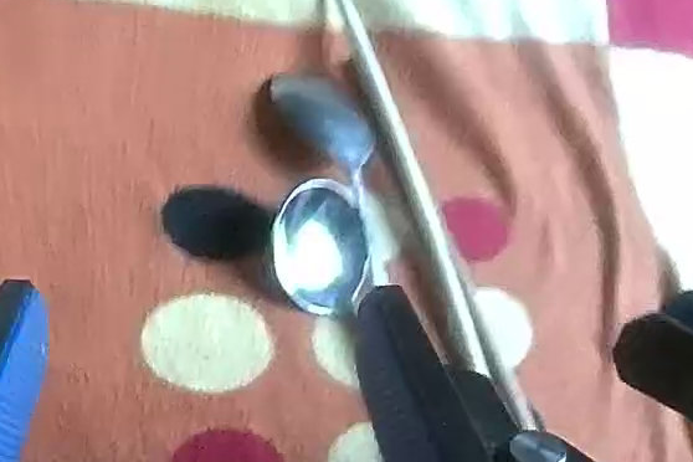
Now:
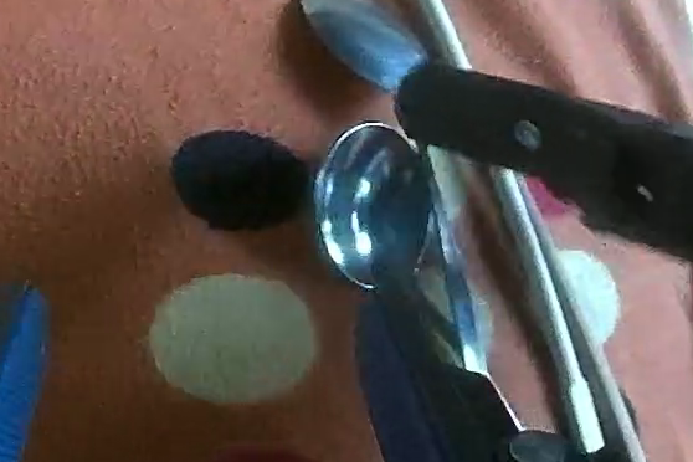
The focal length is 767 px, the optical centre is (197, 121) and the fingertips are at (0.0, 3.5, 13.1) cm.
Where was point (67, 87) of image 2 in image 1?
[83, 148]
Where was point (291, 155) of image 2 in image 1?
[255, 205]
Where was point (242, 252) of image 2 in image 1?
[215, 277]
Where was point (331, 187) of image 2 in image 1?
[285, 231]
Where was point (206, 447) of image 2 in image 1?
[183, 426]
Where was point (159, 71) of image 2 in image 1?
[154, 136]
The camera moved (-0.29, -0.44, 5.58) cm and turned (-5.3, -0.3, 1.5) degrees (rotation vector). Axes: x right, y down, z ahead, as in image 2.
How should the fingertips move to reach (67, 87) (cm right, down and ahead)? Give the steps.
Match in image 1: (83, 148)
Lens distortion: small
Corrected for the turn = (83, 148) rotated by (5.3, 0.3, -1.5) degrees = (87, 80)
Shift in x = 87 − 67 = 20 px
Pixels from centre = 87 − 197 = -110 px
Depth = (focal length × move right − pixels from centre × move ahead) ÷ shift = (767 × (-0.29) − (-110) × 5.58) ÷ 20 = (-222.43 − (-613.8)) ÷ 20 = 391.37 ÷ 20 = 19.6 cm
Right of the camera = (x − centre x) × depth ÷ focal length = (67 − 197) × 19.6 ÷ 767 = -3.3 cm
Down from the camera = (y − centre y) × depth ÷ focal length = (87 − 121) × 19.6 ÷ 767 = -0.9 cm
Offset = (right, down, depth) − fingertips = (-3.3, -0.9, 19.6) − (0.0, 3.5, 13.1) = (-3.3, -4.4, 6.5) cm
Between the fingers? no
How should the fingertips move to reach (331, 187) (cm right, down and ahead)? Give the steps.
Match in image 1: (285, 231)
Lens distortion: small
Corrected for the turn = (285, 231) rotated by (5.3, 0.3, -1.5) degrees = (290, 157)
Shift in x = 290 − 331 = -41 px
Pixels from centre = 290 − 197 = 93 px
Depth = (focal length × move right − pixels from centre × move ahead) ÷ shift = (767 × (-0.29) − 93 × 5.58) ÷ (-41) = (-222.43 − 518.94) ÷ (-41) = -741.37 ÷ (-41) = 18.1 cm
Right of the camera = (x − centre x) × depth ÷ focal length = (331 − 197) × 18.1 ÷ 767 = 3.2 cm
Down from the camera = (y − centre y) × depth ÷ focal length = (187 − 121) × 18.1 ÷ 767 = 1.6 cm
Offset = (right, down, depth) − fingertips = (3.2, 1.6, 18.1) − (0.0, 3.5, 13.1) = (3.2, -1.9, 5.0) cm
Between the fingers? no
